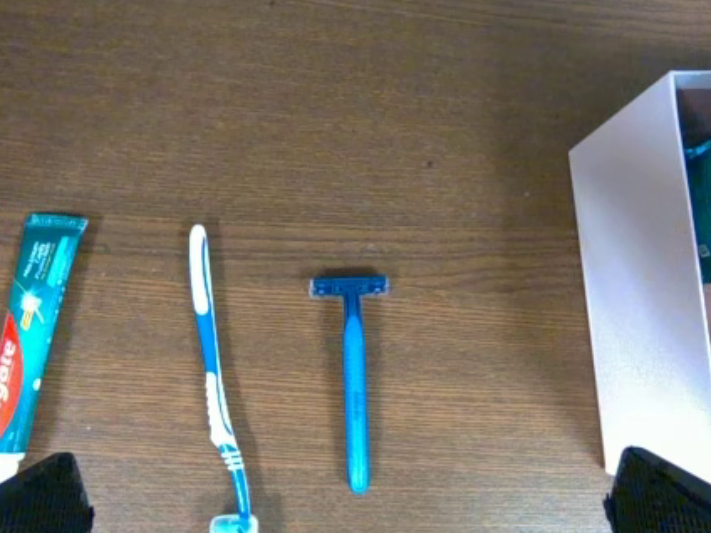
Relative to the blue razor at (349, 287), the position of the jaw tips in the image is lower.
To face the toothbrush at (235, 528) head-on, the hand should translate 0.058 meters to the left and 0.156 meters down.
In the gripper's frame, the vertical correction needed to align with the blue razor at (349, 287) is 0.058 meters down.
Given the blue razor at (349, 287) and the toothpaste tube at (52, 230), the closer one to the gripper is the blue razor.
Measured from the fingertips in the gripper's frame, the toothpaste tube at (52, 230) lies 0.158 meters to the left, 0.026 meters down and 0.199 meters forward.
